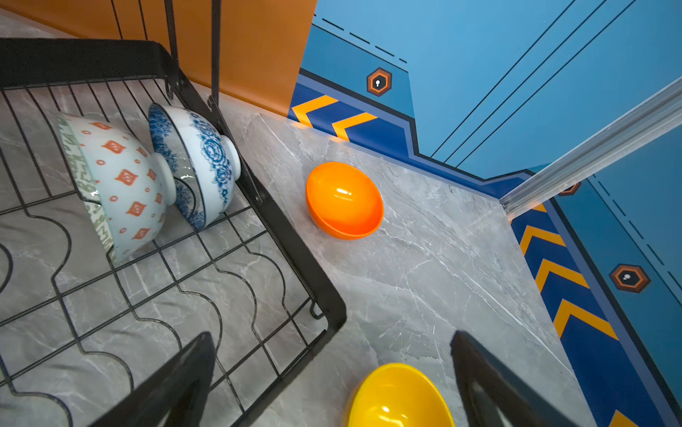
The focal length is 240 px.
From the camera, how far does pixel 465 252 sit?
442 millimetres

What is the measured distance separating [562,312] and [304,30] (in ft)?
2.250

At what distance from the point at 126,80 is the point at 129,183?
0.249 metres

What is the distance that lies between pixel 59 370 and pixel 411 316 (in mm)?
355

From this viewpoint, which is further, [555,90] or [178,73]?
[555,90]

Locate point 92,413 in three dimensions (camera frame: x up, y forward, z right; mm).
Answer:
(-148, 182, -183)

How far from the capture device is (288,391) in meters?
0.236

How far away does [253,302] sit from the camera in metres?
0.263

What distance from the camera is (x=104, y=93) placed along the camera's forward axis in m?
0.312

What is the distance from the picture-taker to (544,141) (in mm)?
492

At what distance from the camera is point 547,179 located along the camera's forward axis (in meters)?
0.543

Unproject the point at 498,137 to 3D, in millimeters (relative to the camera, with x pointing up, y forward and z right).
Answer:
(134, 491, 341)

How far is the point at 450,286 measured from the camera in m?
0.385

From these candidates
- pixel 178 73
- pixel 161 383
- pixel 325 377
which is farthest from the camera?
pixel 178 73

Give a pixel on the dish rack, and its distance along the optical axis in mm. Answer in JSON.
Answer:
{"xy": [294, 237], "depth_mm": 252}

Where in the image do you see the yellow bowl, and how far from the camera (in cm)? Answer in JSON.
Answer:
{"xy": [399, 395], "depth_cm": 23.7}

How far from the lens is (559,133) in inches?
18.77

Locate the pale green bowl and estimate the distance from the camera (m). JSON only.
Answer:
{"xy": [118, 185], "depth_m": 0.169}

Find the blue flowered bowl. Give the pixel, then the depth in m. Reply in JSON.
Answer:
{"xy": [199, 163], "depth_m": 0.201}

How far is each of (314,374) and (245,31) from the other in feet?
1.473

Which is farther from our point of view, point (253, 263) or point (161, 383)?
point (253, 263)
